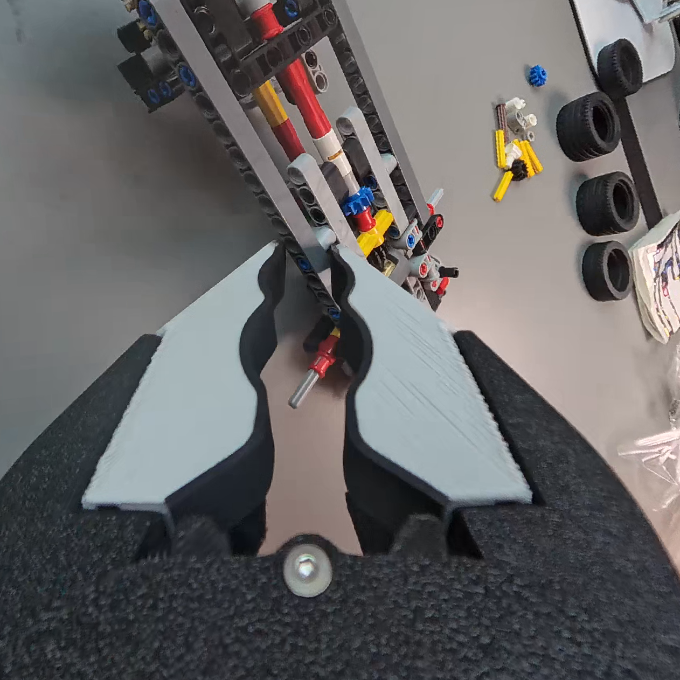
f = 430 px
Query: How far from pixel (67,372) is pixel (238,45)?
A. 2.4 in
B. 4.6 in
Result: B.
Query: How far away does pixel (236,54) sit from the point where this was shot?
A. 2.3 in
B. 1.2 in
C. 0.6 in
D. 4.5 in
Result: D.
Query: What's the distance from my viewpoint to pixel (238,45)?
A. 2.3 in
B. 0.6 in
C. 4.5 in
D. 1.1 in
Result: C.
